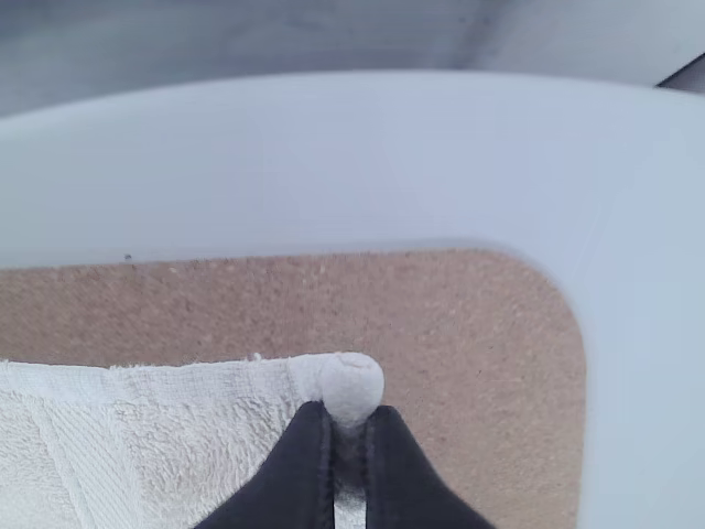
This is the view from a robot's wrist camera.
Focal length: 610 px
(1) Estimate how far from the lens the point at <315, 220> is.
1. 0.320 metres
2. 0.190 metres
Solution: 2
(2) Next, the distance between the point at <596, 290> and the point at <620, 166>.
1. 0.031 metres
2. 0.046 metres
3. 0.021 metres
4. 0.014 metres
Solution: 2
(3) How much distance separates the camera from the point at <509, 379>?
1. 0.100 metres
2. 0.191 metres
Solution: 2
(4) Distance of the point at <43, 288> from the lens?
1. 0.257 metres
2. 0.182 metres
Solution: 2
(5) Has the point at <426, 287> got more than 0.1 metres of space between it and the camera?
1. Yes
2. No
Solution: 1
